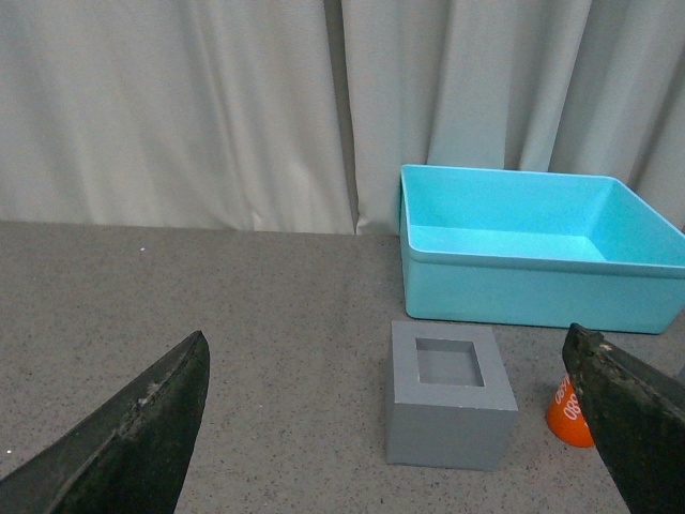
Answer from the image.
(1) Which side of the square-recessed cube at pixel (x=451, y=404), right or left as the camera sees it, would you poke so that it slides farther from the small orange cylinder at pixel (x=567, y=423)?
Solution: right
(2) If you packed items into a bag while scanning the picture left to right, would the square-recessed cube at pixel (x=451, y=404) go in after the small orange cylinder at pixel (x=567, y=423)?
Solution: no
